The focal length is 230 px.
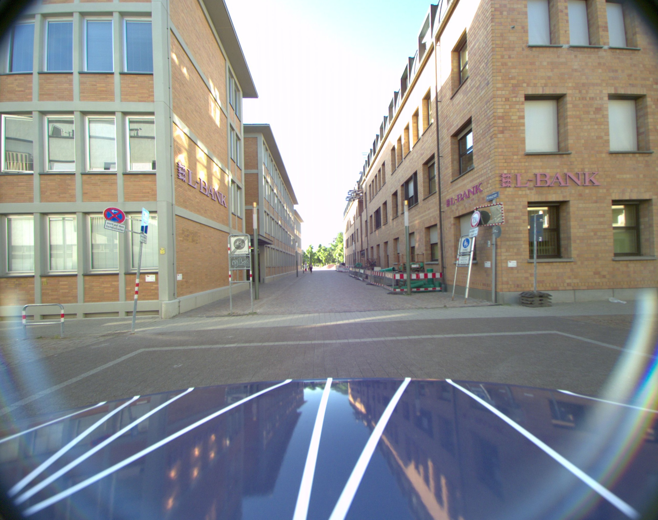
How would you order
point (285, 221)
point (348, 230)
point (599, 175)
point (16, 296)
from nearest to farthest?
point (16, 296), point (599, 175), point (285, 221), point (348, 230)

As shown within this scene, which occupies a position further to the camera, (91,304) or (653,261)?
(653,261)

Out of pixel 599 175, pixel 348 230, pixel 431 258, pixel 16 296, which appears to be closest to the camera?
pixel 16 296

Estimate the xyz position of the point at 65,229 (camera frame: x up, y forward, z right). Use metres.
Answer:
(1.07, 7.46, -8.54)

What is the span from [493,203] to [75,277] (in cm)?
1390

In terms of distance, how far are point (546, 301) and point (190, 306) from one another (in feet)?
39.4

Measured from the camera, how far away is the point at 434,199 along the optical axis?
1224 cm

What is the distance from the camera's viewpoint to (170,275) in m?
7.63

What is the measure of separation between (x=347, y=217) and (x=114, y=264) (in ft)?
155

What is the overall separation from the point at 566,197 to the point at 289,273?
29699 mm

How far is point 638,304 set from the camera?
26.3 ft

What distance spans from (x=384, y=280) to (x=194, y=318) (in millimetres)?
9992

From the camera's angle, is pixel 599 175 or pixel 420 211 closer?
pixel 599 175

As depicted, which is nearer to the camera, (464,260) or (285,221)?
(464,260)

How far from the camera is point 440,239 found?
464 inches

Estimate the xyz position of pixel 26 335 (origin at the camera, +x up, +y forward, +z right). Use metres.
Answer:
(-2.00, 6.34, -8.34)

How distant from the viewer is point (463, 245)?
875 cm

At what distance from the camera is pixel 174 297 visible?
25.5 ft

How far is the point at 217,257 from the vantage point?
444 inches

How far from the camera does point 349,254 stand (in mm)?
51069

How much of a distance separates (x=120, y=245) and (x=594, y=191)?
52.4 ft

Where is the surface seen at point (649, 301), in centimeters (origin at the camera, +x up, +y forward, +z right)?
(-137, 811, 1121)

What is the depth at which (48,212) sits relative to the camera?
721 centimetres
